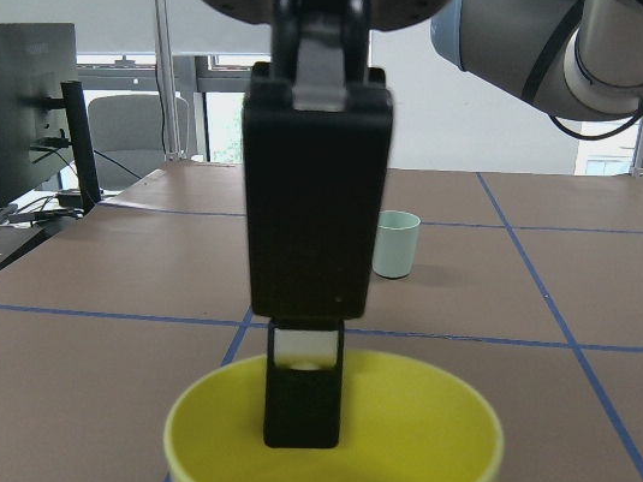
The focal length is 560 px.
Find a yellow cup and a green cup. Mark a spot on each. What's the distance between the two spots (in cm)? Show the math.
Yellow cup: at (340, 446), depth ≈ 19.2 cm
Green cup: at (396, 244), depth ≈ 80.6 cm
Gap across the image ≈ 10.6 cm
Depth gap = 80.6 − 19.2 = 61.4 cm
Total distance = √(gap across the image² + depth gap²) = √(10.6² + 61.4²) = 62.3 cm
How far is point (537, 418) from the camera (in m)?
0.54
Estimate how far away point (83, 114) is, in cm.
118.0
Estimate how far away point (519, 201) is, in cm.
118.2
